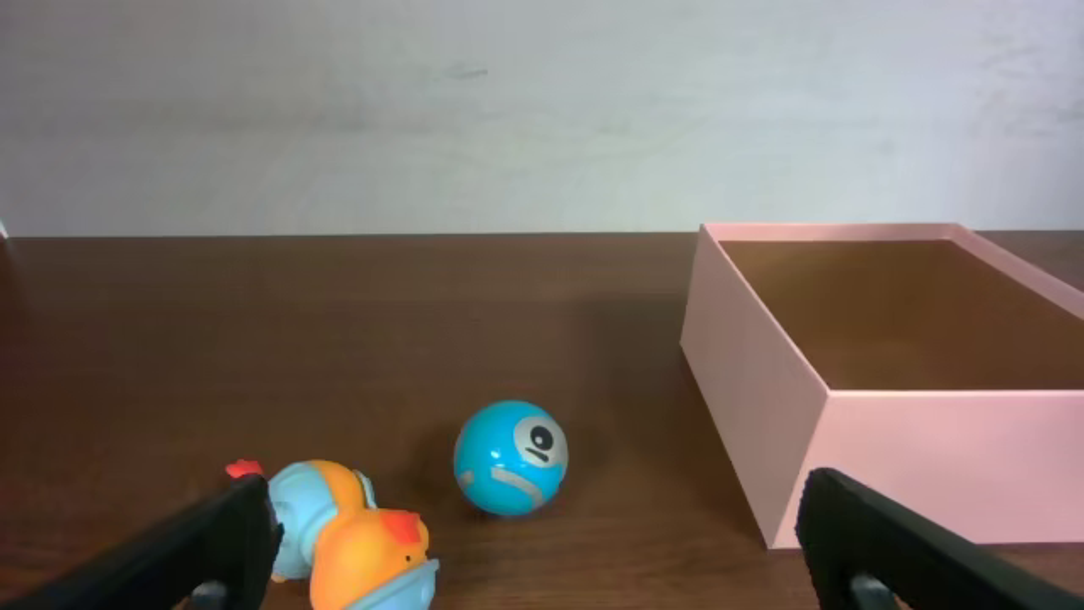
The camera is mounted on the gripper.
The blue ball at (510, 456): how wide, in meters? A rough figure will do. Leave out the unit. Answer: 0.06
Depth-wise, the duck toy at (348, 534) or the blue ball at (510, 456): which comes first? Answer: duck toy
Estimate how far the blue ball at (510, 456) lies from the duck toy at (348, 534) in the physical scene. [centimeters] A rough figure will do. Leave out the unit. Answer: 8
